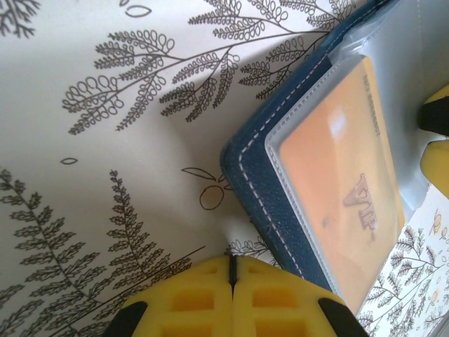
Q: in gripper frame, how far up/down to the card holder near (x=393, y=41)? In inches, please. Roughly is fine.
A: 3 inches up
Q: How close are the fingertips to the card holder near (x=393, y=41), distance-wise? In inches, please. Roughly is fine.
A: 4 inches
